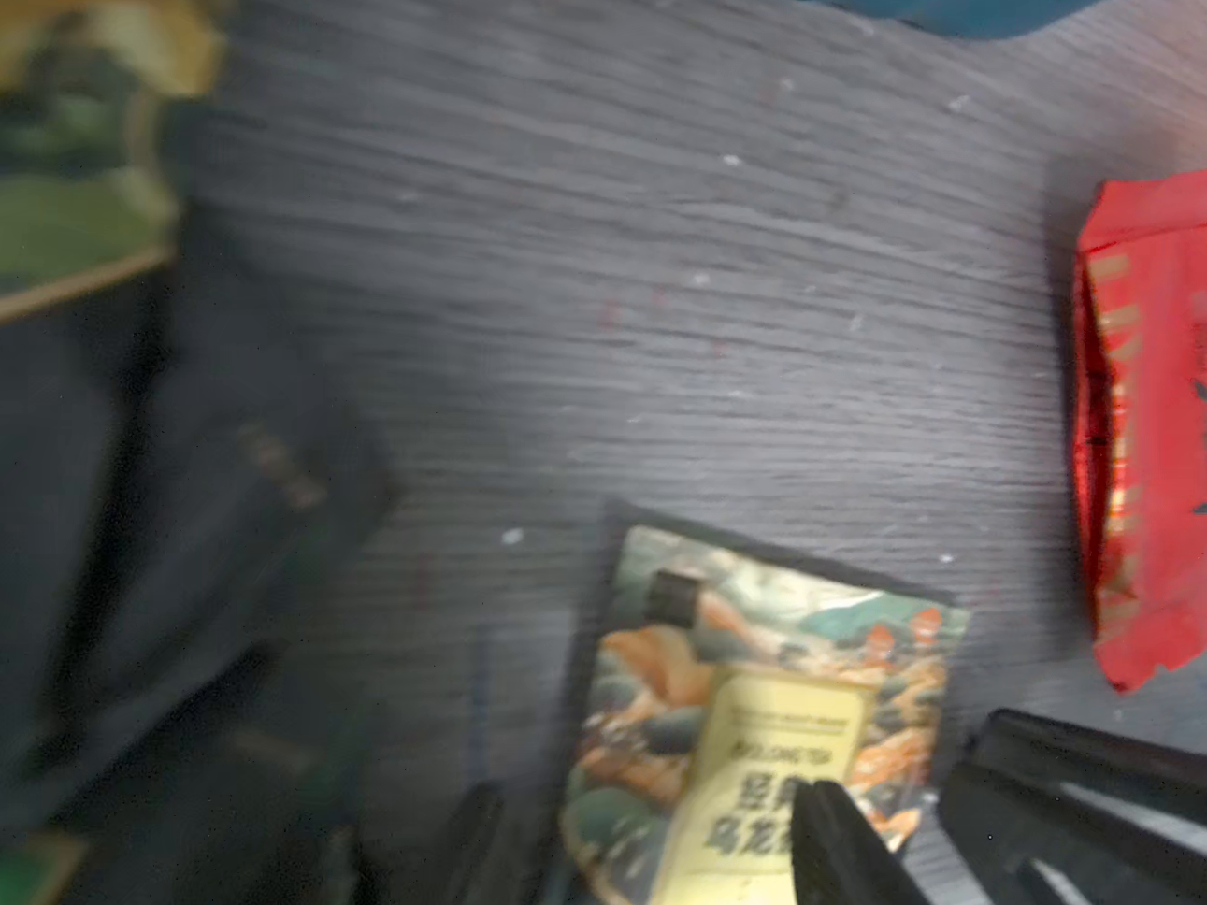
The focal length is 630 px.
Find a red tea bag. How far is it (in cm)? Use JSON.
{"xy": [1158, 420], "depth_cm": 13.5}
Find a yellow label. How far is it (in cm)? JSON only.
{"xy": [757, 754], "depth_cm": 11.2}
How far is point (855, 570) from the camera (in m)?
0.122
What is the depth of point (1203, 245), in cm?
13.6
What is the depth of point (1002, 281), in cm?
13.0
